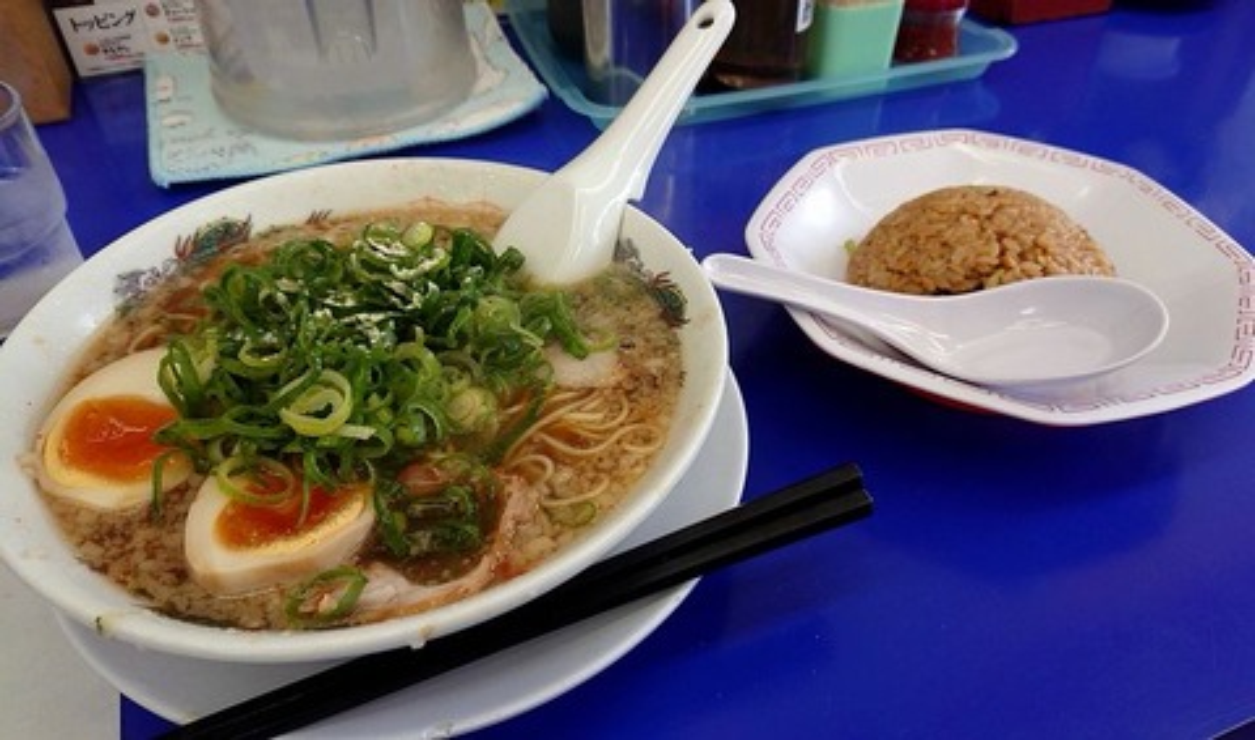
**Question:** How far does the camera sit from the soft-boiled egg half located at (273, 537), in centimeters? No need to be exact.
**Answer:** 33 centimeters

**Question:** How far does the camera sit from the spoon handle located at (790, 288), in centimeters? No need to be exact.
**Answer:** 41 centimeters

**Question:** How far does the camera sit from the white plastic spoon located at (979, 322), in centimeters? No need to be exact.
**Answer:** 43 centimeters

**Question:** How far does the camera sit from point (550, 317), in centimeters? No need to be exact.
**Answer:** 39 centimeters

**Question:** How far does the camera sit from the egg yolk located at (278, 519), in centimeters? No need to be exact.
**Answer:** 34 centimeters

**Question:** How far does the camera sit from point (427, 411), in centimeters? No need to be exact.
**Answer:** 35 centimeters

